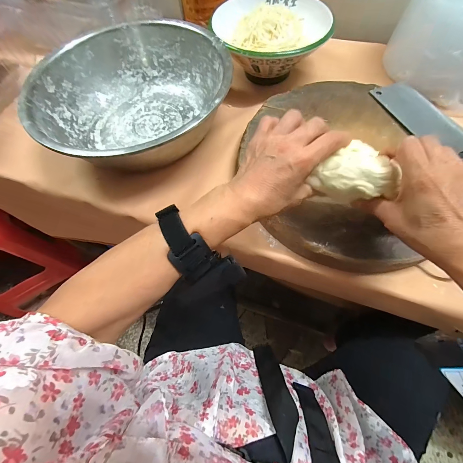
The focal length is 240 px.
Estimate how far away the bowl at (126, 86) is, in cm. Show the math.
Edges: (19, 95), (227, 93)
Physical span ~ 37.7 cm
Apparent span = sqrt((227 - 19)**2 + (95 - 93)**2) = 208 px
Distance from the camera = focal length * physical span / apparent span = 240 * 37.7 / 208 = 43.5 cm
